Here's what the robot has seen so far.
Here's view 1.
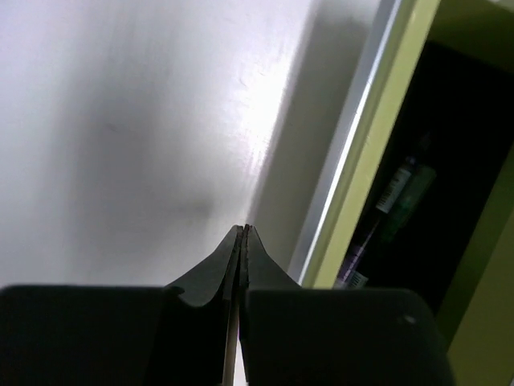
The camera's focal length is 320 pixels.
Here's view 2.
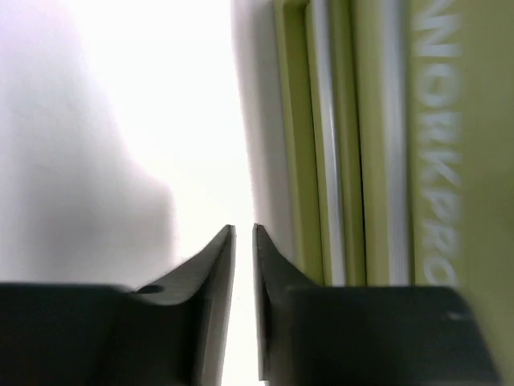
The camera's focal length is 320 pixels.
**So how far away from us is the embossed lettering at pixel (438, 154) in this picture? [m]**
0.137 m.

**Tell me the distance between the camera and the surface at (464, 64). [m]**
0.121 m.

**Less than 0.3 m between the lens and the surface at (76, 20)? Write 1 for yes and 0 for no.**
1

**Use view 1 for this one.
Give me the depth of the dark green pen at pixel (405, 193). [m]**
0.211 m.

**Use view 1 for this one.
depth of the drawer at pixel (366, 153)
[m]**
0.139 m.

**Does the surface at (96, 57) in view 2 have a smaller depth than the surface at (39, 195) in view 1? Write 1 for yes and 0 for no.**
0

